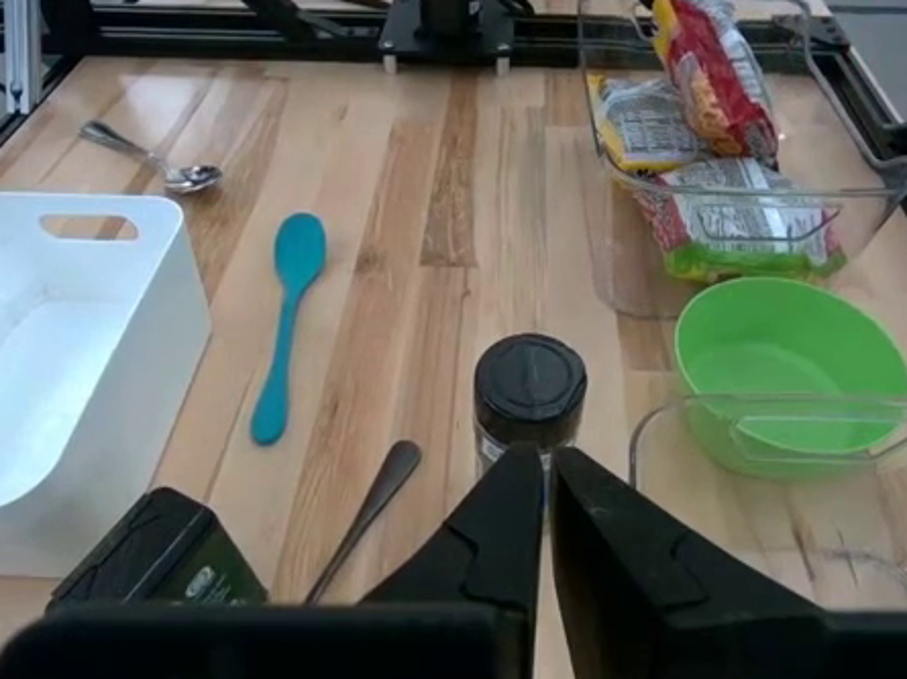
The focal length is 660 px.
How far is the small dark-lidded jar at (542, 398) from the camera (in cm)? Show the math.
Actual size ≈ 4.2 cm
Endpoints: (473, 405), (583, 395)
Apparent size = sqrt((583 - 473)^2 + (405 - 395)^2) = 110 px
Depth = focal length * actual size / apparent size = 660 * 4.2 / 110 = 25.2 cm
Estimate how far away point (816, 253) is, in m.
0.390
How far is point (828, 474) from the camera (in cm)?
33.9
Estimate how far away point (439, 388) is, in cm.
38.8
